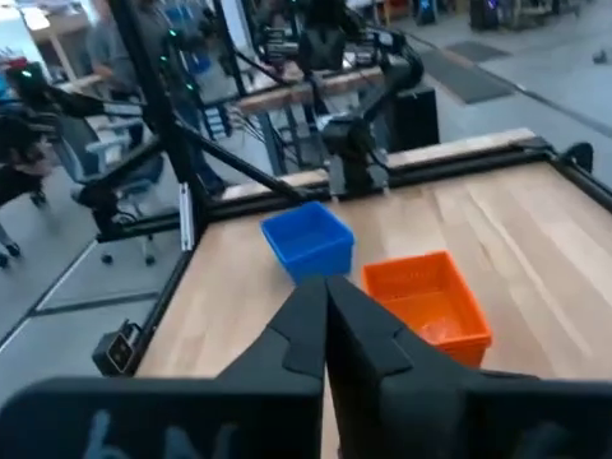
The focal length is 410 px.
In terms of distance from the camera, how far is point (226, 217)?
38.51 inches

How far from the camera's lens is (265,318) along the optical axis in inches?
24.79

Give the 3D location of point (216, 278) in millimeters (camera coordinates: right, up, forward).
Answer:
(-170, -92, 761)

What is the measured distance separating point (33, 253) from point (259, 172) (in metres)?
3.57

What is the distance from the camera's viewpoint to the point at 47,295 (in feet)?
9.36

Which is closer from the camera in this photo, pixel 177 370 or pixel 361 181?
pixel 177 370

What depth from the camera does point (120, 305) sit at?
8.233 feet

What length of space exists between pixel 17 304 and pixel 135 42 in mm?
2873

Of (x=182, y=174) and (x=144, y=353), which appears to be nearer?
(x=144, y=353)

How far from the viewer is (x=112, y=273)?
2914 millimetres

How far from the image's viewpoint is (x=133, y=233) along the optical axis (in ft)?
3.35

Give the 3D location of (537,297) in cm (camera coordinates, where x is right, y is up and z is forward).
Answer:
(28.5, -8.4, 52.1)

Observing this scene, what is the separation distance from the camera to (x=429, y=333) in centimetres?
50.2

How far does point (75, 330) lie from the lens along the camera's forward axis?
7.836 ft

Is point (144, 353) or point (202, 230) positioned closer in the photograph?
point (144, 353)

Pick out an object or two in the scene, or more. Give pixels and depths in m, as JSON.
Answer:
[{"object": "blue basket", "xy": [307, 239], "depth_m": 0.778}, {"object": "orange basket", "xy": [425, 302], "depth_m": 0.547}]

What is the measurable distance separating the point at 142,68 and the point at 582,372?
2.801ft

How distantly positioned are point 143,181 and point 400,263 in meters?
2.67
